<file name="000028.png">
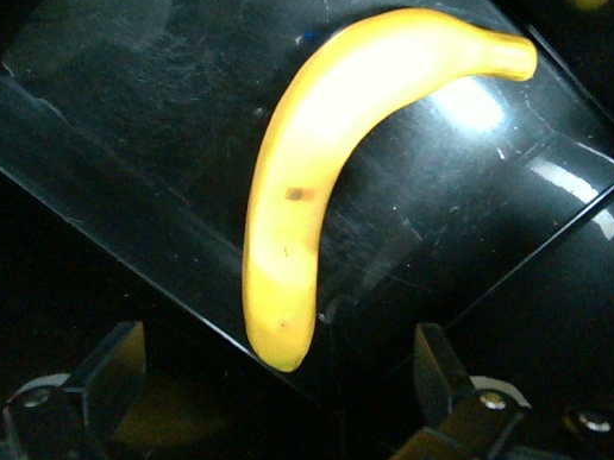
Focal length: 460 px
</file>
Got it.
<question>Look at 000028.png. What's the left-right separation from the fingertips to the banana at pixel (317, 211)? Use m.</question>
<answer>Right: 0.014 meters</answer>
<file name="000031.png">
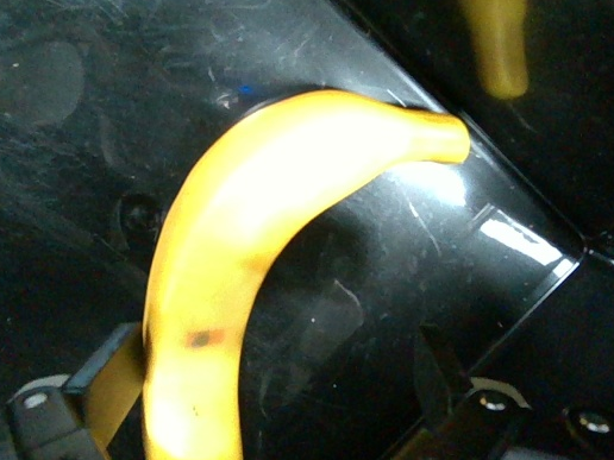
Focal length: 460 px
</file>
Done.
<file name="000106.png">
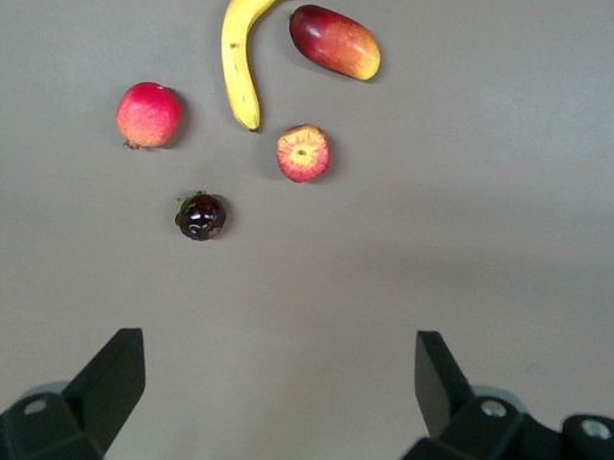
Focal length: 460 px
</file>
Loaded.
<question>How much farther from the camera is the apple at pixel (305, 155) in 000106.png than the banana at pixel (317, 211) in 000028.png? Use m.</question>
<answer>0.360 meters</answer>
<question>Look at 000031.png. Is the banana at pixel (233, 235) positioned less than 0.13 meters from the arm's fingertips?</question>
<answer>Yes</answer>
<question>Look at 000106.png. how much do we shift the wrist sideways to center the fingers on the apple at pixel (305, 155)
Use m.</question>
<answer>Right: 0.006 meters</answer>
